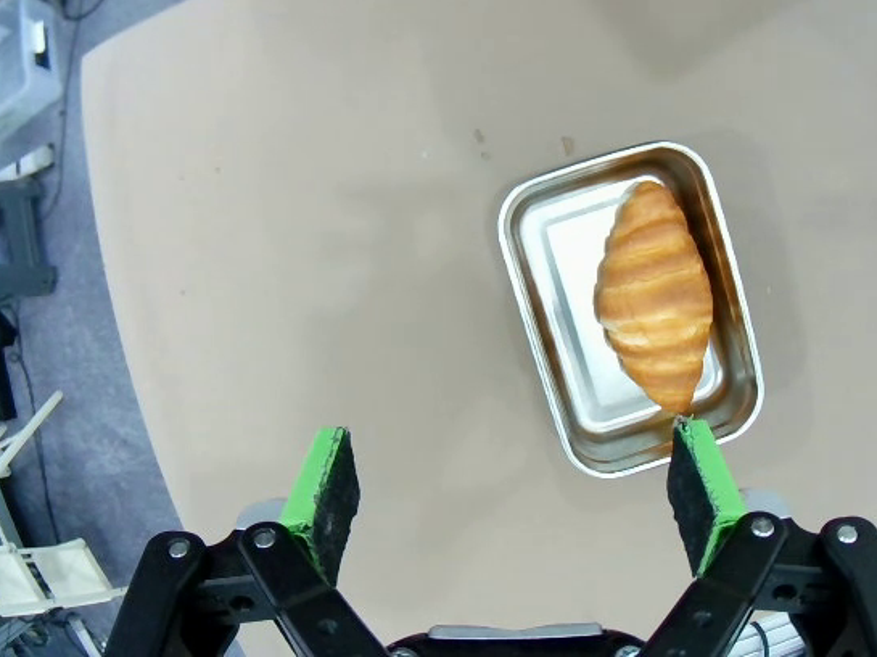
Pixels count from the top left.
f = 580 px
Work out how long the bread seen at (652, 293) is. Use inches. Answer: Roughly 5.3 in
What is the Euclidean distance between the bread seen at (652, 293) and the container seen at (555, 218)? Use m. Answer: Roughly 0.080 m
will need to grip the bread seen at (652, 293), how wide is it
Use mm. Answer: Roughly 70 mm
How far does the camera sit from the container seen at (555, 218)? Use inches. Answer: Roughly 14.5 in
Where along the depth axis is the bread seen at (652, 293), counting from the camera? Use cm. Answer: Roughly 33.1 cm
